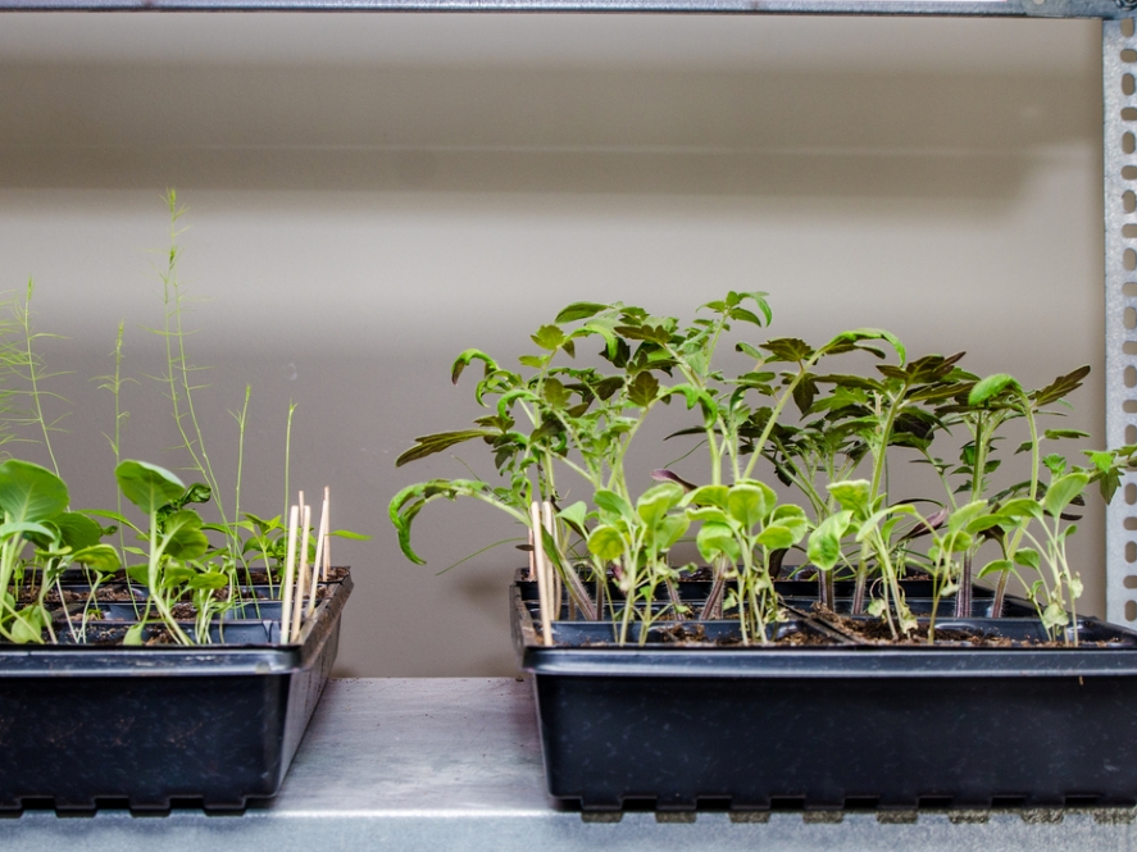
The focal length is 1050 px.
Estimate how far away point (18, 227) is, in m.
0.73
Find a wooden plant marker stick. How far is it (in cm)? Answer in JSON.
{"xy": [298, 569], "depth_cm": 54.6}
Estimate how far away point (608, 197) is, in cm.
73.0
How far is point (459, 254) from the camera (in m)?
0.73
